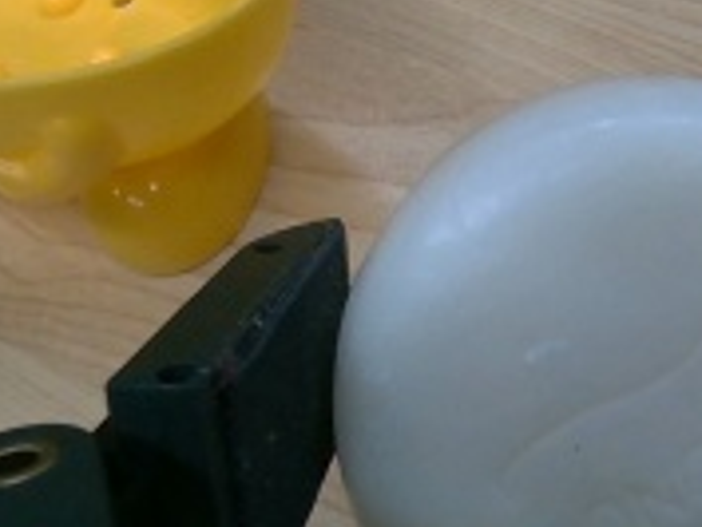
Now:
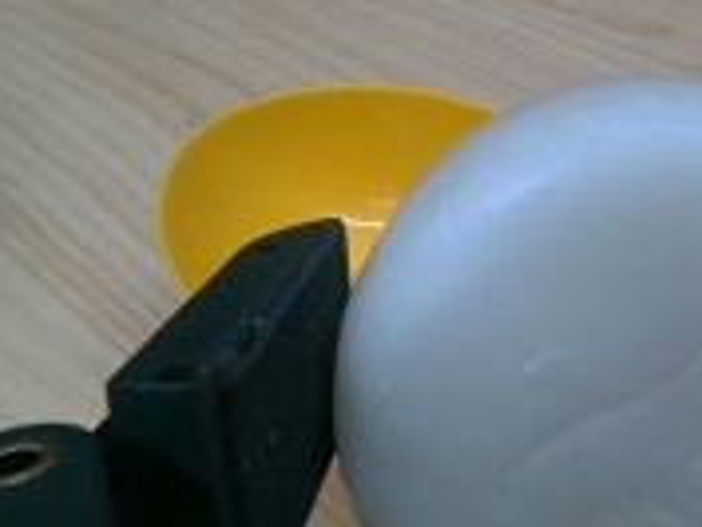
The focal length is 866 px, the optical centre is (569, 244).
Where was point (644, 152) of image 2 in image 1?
moved
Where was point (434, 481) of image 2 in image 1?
moved
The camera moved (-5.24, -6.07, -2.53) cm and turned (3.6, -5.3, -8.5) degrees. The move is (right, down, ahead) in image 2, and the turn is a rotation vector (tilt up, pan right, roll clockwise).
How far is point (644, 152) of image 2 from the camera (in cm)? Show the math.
Match in image 1: it moved, so can't triangulate
Estimated depth ≈ 7.7 cm
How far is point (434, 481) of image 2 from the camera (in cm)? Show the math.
Match in image 1: it moved, so can't triangulate
Estimated depth ≈ 8.1 cm
